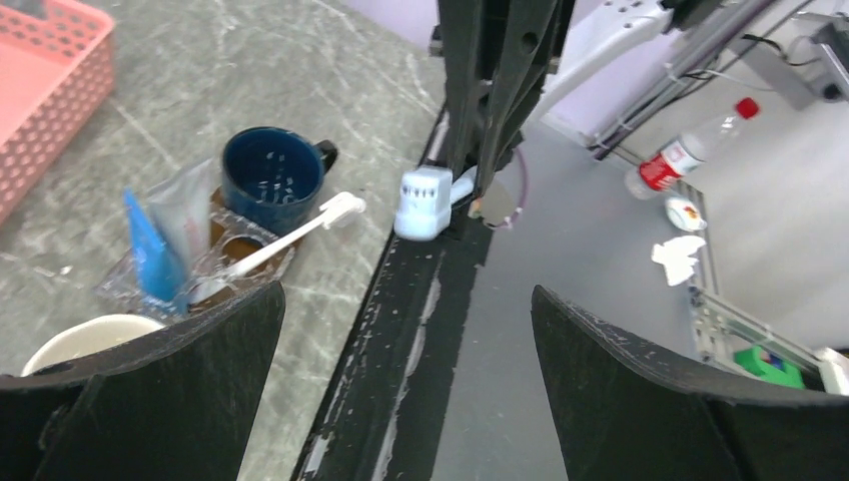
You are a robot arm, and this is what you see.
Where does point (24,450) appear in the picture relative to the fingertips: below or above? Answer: below
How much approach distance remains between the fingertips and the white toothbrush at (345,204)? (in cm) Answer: about 14.0 centimetres
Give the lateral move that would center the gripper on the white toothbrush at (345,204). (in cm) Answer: left 5.2 centimetres
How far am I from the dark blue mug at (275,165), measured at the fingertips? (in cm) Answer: about 33.7 centimetres
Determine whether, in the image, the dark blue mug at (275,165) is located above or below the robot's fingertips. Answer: above
